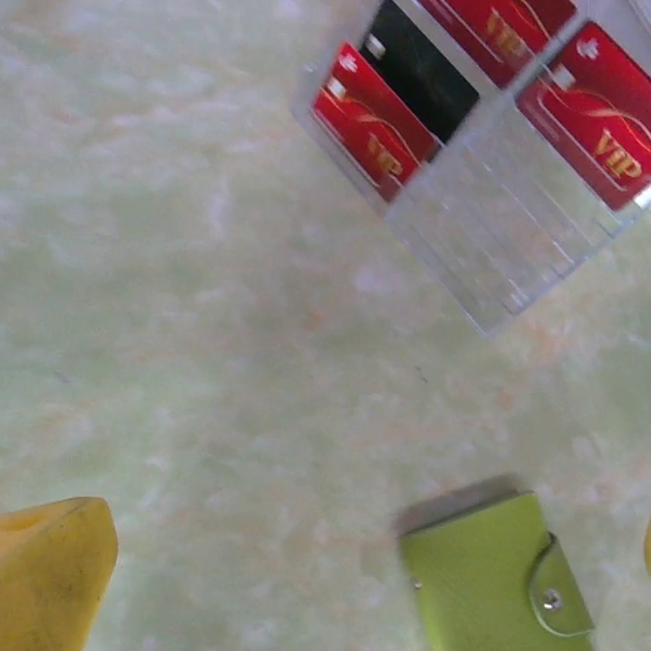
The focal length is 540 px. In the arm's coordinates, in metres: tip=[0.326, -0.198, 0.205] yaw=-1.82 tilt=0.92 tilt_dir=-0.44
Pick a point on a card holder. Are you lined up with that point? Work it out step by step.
Card holder: pixel (496, 588)
Where the gripper would land if it went straight down: (286, 522)
Gap right in the image ≈ 0.104 m
Gap up in the image ≈ -0.029 m
Image right, in the arm's axes = (cos(yaw), sin(yaw)) = (cos(-1.82), sin(-1.82)) = (-0.247, -0.969)
Image up, in the arm's axes = (-sin(yaw), cos(yaw)) = (0.969, -0.247)
Move = gap right × image right + gap up × image up = 0.104 × (-0.247, -0.969) + (-0.029) × (0.969, -0.247) = (-0.054, -0.094) m
Goal = tip + move = (0.326, -0.198) + (-0.054, -0.094) = (0.272, -0.292) m
Distance to move = √((-0.054)² + (-0.094)²) = 0.108 m
Lined up (within 0.02 m)? 0.108 ≥ 0.02, so no
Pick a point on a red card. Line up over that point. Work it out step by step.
Red card: pixel (613, 124)
Where the gripper would land if it went straight down: (286, 522)
Gap right in the image ≈ 0.150 m
Gap up in the image ≈ 0.201 m
Image right, in the arm's axes = (cos(yaw), sin(yaw)) = (cos(-1.82), sin(-1.82)) = (-0.247, -0.969)
Image up, in the arm's axes = (-sin(yaw), cos(yaw)) = (0.969, -0.247)
Move = gap right × image right + gap up × image up = 0.150 × (-0.247, -0.969) + 0.201 × (0.969, -0.247) = (0.158, -0.195) m
Goal = tip + move = (0.326, -0.198) + (0.158, -0.195) = (0.484, -0.393) m
Distance to move = √(0.158² + (-0.195)²) = 0.251 m
Lined up before the move (within 0.02 m)? 0.251 ≥ 0.02, so no
